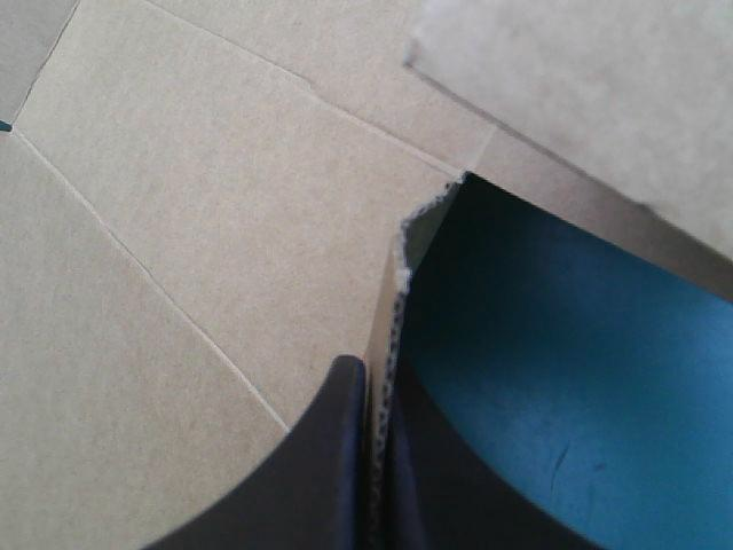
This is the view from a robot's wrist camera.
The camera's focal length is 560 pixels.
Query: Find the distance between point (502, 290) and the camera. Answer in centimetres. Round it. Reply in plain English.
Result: Along the camera's viewing axis, point (502, 290) is 23 centimetres out.
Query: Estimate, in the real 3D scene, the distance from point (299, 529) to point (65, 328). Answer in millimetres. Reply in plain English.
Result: Point (65, 328) lies at a distance from point (299, 529) of about 316 millimetres.
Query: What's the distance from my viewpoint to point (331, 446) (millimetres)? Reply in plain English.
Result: Measured from the camera, point (331, 446) is 84 millimetres away.
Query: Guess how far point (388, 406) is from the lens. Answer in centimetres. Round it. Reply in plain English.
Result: Point (388, 406) sits 10 centimetres from the camera.
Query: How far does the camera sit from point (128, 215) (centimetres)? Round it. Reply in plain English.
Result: Measured from the camera, point (128, 215) is 32 centimetres away.
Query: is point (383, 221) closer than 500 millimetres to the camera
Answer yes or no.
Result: yes
